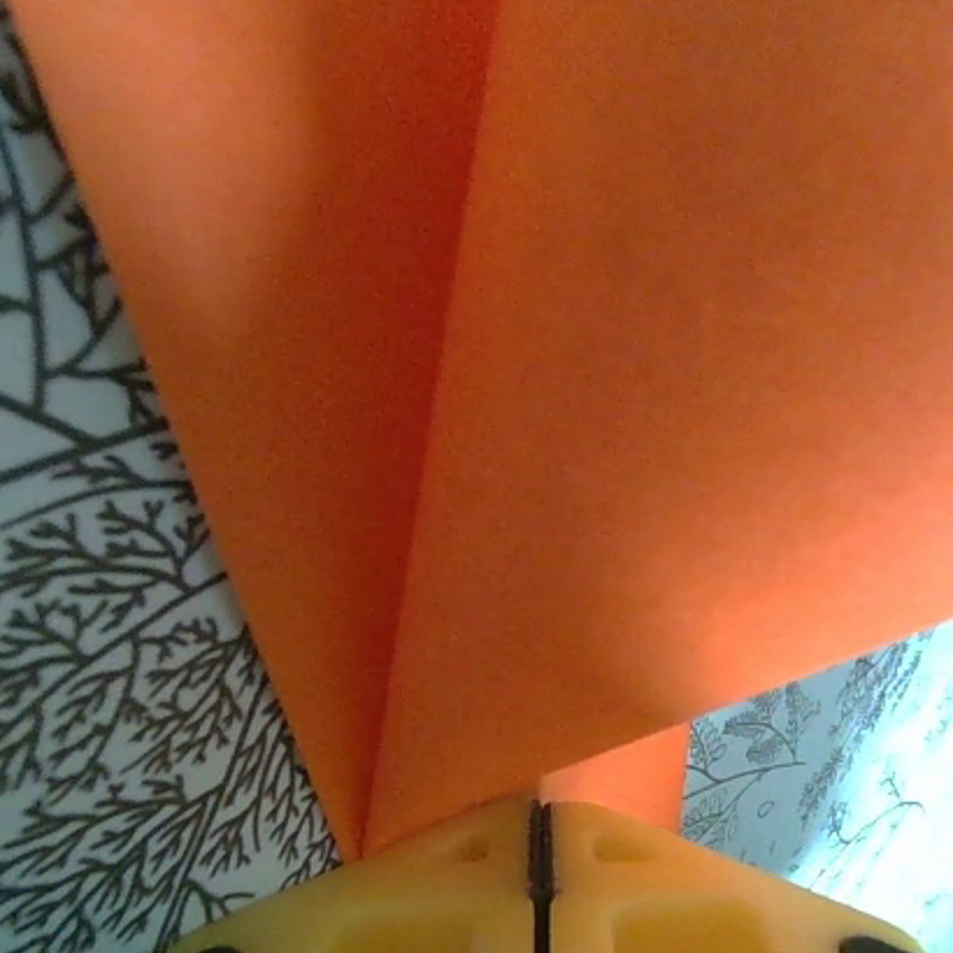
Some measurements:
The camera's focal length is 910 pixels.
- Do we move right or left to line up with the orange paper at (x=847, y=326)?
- From what I can see, right.
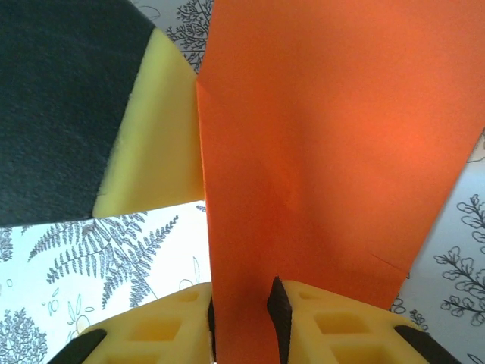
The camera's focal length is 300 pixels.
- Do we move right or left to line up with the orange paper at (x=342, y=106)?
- From what I can see, right.
